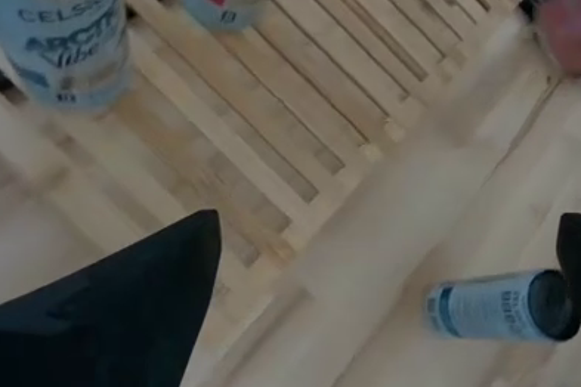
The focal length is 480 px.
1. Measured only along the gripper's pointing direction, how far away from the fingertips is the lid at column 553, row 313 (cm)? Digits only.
20.9
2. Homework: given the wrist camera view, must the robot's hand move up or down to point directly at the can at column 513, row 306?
down
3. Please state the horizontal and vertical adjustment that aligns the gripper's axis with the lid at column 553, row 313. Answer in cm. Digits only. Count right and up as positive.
14.0, -18.6
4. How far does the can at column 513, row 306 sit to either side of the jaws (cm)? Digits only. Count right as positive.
11.1
